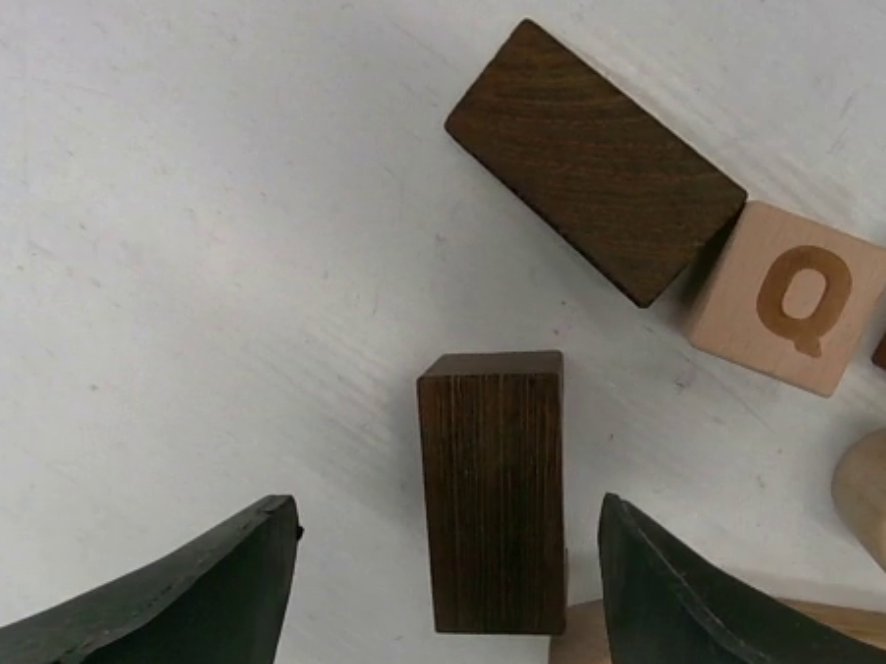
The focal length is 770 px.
If we want the dark brown block located at (631, 197) and the tan block located at (788, 299) less likely to touch, which way should the dark brown block located at (631, 197) be nudged sideways in the picture, right or left?
Answer:
Left.
If the tan block located at (788, 299) and the dark brown block located at (631, 197) were packed into a tray keeping their left-to-right order from the photo, which end would the tan block located at (788, 299) go in, left or right?
Answer:
Right.
